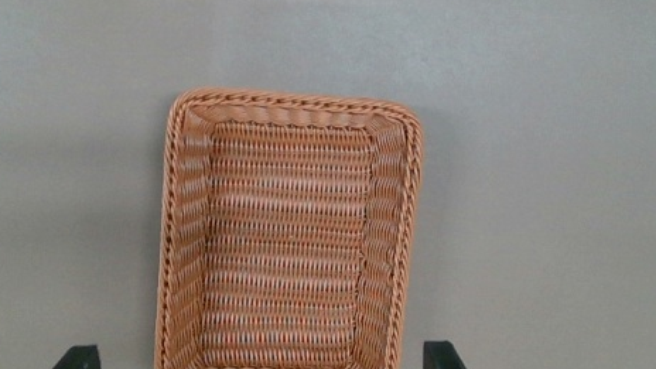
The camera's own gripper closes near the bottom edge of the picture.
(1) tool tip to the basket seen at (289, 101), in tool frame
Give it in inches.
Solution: Right by 0.2in, then up by 2.7in, then forward by 14.6in
